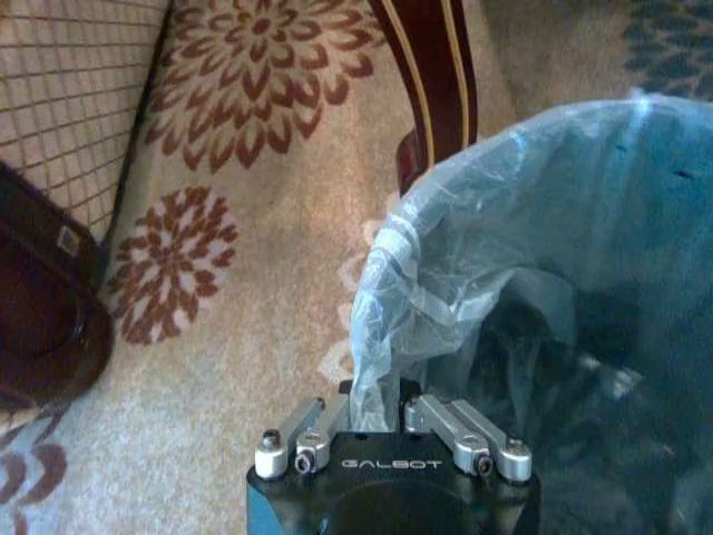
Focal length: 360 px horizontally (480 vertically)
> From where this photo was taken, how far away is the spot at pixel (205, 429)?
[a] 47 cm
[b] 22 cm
[a]
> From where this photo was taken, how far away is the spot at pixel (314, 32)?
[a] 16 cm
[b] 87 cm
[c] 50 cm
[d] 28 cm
[b]
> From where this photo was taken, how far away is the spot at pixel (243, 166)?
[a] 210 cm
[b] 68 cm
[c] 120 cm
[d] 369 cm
[b]
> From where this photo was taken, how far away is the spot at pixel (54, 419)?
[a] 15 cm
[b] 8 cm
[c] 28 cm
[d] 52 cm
[d]
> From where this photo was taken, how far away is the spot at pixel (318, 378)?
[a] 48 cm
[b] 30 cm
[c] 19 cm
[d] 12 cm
[a]
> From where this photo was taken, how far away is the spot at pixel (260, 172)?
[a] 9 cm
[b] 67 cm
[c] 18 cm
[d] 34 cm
[b]
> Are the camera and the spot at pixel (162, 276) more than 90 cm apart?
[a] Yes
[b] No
[b]
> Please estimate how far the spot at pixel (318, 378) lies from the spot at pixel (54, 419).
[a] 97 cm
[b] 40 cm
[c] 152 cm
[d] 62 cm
[b]
